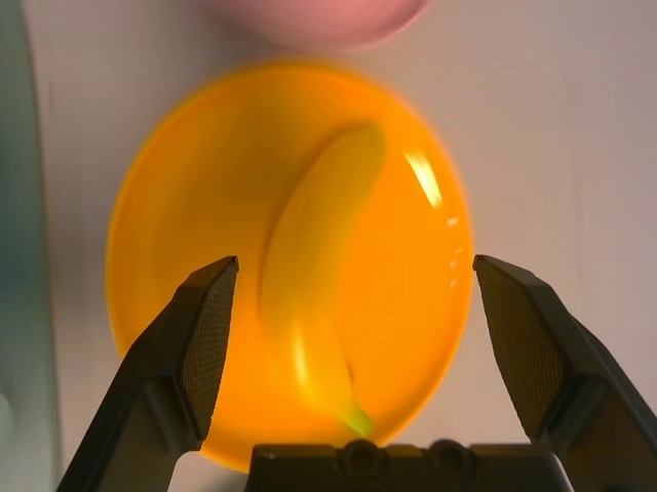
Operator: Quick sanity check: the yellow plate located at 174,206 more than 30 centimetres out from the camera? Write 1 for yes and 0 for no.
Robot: 0
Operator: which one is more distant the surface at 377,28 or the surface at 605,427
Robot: The surface at 377,28
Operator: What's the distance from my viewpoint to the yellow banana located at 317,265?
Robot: 20.6 centimetres
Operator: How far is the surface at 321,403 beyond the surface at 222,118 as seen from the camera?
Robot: 3.3 centimetres
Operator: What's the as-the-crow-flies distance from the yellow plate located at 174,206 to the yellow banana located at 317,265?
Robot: 7.5 centimetres
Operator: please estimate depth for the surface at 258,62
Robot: 18.7 centimetres
